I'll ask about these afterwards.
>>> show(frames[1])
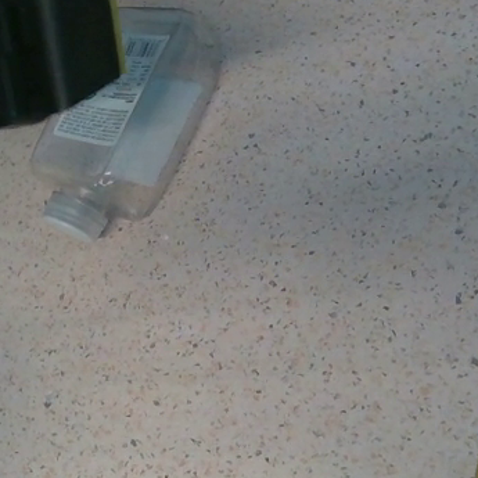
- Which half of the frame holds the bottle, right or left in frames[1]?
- Left.
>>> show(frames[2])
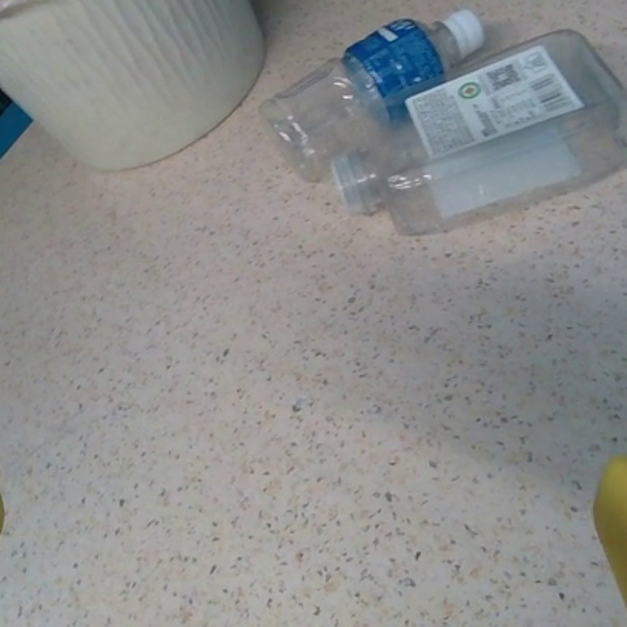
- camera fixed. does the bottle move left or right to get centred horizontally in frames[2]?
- Left.
